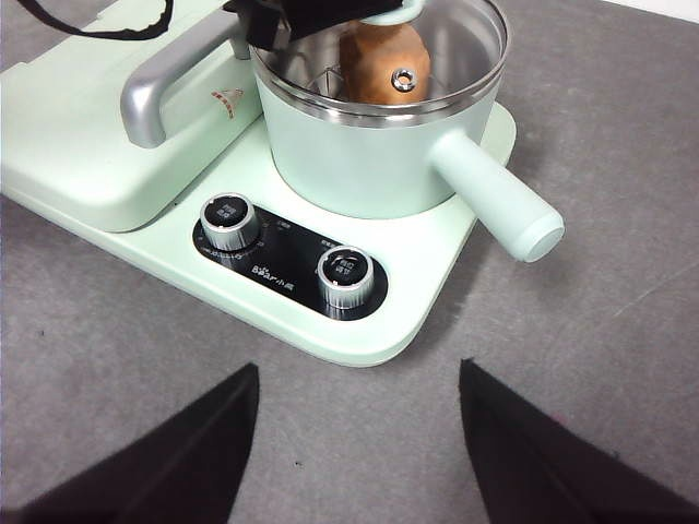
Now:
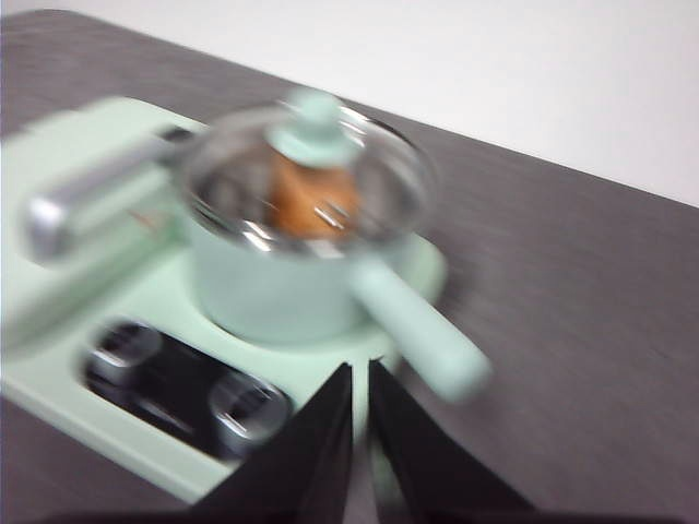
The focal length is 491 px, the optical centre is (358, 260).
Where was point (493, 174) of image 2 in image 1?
[569, 25]
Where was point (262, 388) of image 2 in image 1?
[355, 254]
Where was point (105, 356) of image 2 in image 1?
[216, 229]
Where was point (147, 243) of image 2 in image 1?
[232, 127]
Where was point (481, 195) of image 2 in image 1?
[556, 52]
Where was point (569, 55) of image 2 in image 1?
out of view
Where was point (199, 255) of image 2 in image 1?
[281, 130]
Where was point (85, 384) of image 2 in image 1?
[202, 254]
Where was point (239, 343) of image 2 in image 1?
[326, 215]
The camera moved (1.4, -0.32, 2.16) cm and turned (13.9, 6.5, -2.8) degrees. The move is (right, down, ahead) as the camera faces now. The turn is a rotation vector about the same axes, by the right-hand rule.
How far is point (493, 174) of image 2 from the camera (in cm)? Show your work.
Match in image 1: (569, 25)
Lens distortion: small
With the camera's turn undone = (569, 25) rotated by (-13.9, -6.5, 2.8) degrees = (500, 173)
Parallax in x = 500 - 493 = 7 px, too small to triangulate
Estimated depth ≈ 61.5 cm
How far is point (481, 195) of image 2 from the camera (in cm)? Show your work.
Match in image 1: (556, 52)
Lens distortion: small
With the camera's turn undone = (556, 52) rotated by (-13.9, -6.5, 2.8) degrees = (489, 194)
Parallax in x = 489 - 481 = 8 px, too small to triangulate
Estimated depth ≈ 57.4 cm
